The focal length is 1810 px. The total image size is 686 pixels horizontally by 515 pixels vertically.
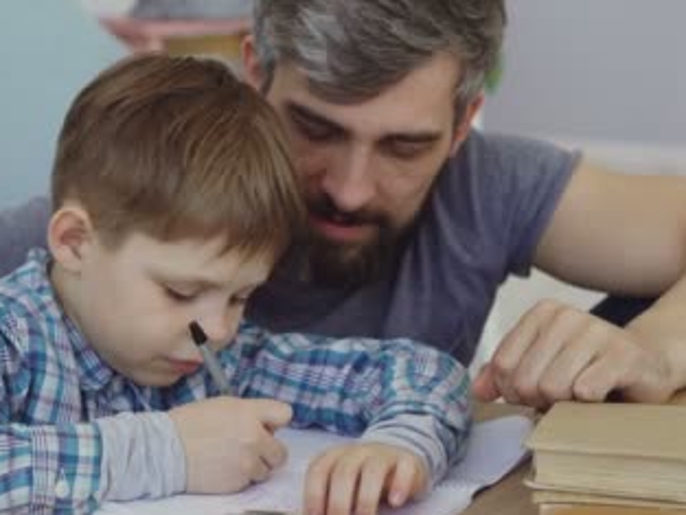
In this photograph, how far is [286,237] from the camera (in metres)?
1.28

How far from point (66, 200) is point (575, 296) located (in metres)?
2.81

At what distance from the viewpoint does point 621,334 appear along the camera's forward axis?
51.9 inches

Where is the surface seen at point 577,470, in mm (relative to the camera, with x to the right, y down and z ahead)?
(139, 126, 1086)

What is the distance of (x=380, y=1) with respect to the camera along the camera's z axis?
155 centimetres

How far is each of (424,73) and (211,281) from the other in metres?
0.43

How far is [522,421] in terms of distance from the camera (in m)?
1.39

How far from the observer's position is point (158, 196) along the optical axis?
1.21 meters

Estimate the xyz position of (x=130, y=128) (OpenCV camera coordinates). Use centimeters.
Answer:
(-15, -9, 124)

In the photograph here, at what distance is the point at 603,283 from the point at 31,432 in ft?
2.53

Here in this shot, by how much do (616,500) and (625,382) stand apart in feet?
0.74

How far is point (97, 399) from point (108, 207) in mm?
154

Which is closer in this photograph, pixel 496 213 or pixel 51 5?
pixel 496 213

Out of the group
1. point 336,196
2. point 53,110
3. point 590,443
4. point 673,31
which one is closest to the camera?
point 590,443

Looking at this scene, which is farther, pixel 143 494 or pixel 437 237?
pixel 437 237

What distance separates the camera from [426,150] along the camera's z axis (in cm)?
162

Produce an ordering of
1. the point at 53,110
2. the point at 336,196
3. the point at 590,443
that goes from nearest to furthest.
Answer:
the point at 590,443 < the point at 336,196 < the point at 53,110

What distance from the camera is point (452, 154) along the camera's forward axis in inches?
69.2

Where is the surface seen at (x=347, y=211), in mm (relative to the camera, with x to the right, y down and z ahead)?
(4, -41, 1602)

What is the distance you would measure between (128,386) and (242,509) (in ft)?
0.64

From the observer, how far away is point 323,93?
156cm

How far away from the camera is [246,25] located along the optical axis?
3879 mm

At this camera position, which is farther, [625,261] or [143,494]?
[625,261]
